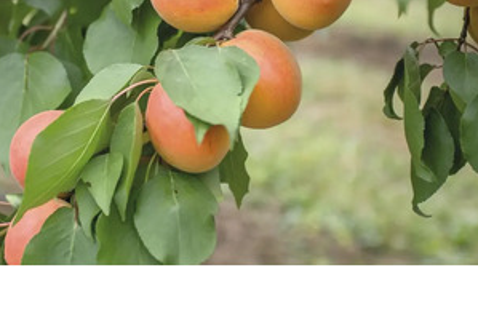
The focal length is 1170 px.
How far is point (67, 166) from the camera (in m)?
0.596
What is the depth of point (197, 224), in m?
0.594
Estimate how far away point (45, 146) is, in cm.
58.9
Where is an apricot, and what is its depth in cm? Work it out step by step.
Pixel: (270, 79)
Edge pixels: (261, 31), (275, 125)
Apparent span = sqrt((275 - 261)^2 + (125 - 31)^2) = 95 px
Physical span: about 5.0 cm
Depth = focal length * physical span / apparent span = 1170 * 5.0 / 95 = 61.6 cm
